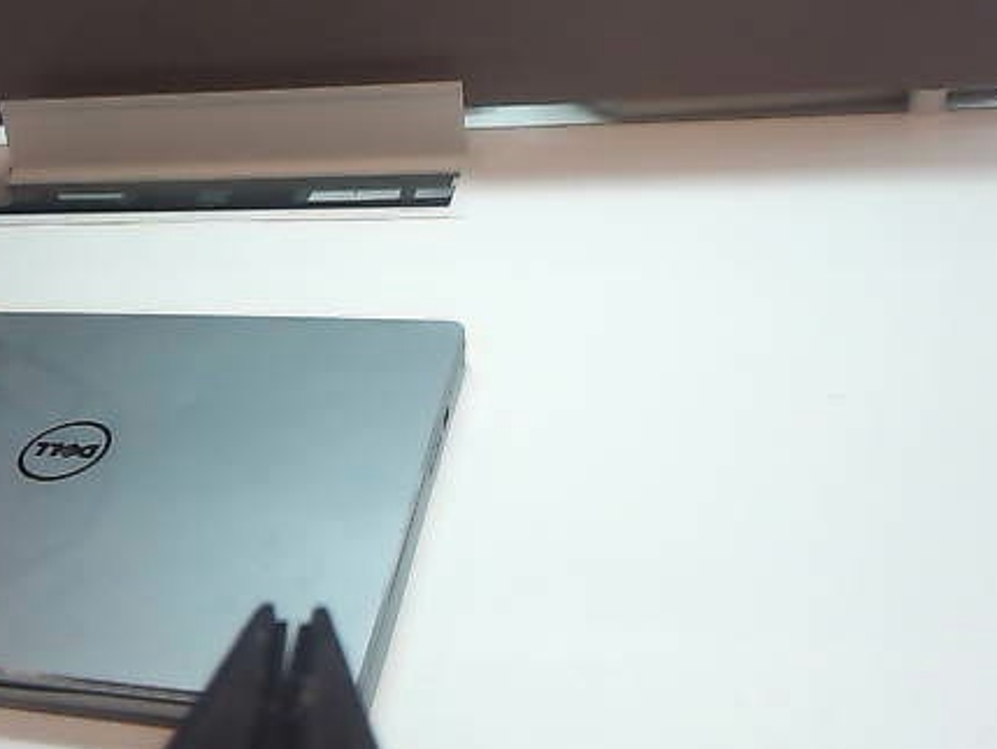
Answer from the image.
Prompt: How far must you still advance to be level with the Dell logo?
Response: about 28.4 cm

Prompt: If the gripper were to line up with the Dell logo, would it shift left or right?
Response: left

